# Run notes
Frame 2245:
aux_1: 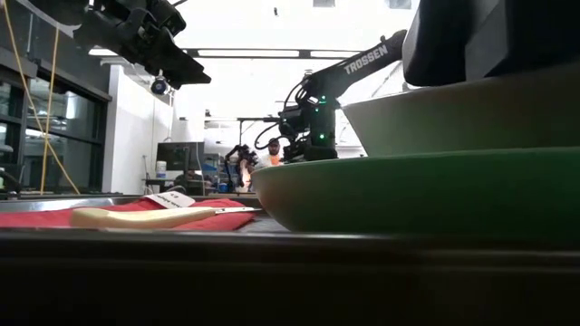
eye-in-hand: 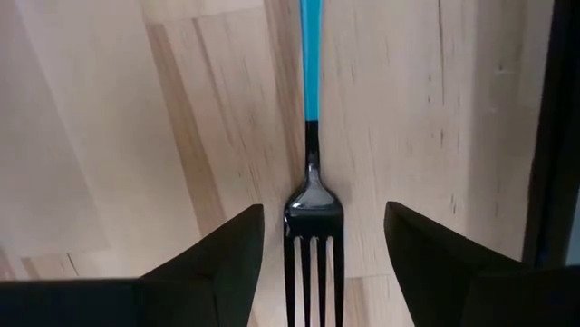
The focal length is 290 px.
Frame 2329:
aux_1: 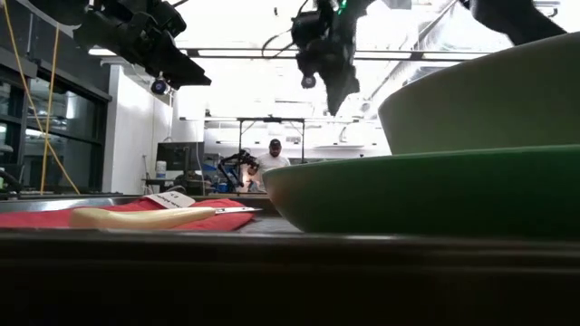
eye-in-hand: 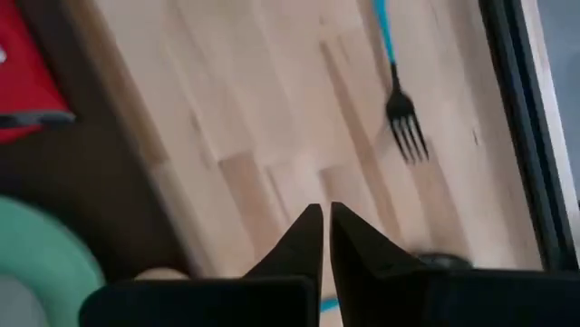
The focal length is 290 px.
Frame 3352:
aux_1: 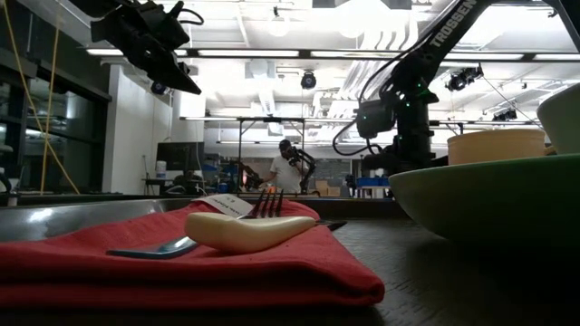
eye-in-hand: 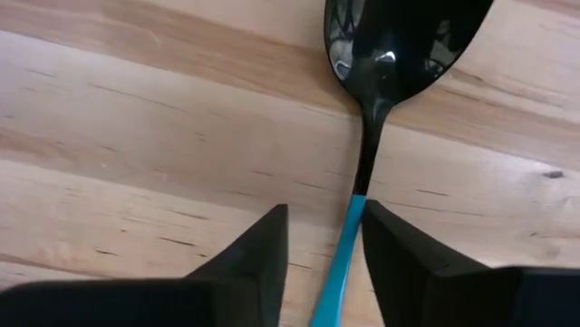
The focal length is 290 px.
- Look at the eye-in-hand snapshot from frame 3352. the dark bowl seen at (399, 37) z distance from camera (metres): 0.07
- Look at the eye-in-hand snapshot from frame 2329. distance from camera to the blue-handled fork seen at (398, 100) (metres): 0.27
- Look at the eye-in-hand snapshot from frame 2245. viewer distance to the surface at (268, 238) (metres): 0.13
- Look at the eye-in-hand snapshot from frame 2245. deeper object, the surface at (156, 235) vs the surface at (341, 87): surface at (156, 235)
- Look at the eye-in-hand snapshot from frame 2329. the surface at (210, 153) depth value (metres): 0.29
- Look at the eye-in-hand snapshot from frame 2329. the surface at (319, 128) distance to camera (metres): 0.28
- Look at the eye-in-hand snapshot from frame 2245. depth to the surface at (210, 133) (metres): 0.11
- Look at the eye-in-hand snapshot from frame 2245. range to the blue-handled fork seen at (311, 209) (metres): 0.12
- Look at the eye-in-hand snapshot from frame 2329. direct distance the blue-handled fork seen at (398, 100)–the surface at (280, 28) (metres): 0.12
